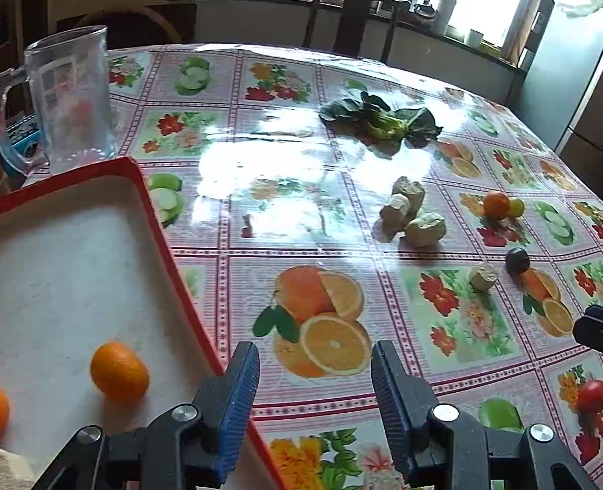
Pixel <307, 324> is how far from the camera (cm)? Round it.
22 centimetres
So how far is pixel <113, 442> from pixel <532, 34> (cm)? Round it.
217 centimetres
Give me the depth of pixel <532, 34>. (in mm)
1244 millimetres
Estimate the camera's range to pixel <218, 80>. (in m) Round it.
0.42 metres
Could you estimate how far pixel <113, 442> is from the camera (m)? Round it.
0.07 metres
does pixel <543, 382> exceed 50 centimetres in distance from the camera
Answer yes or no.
no
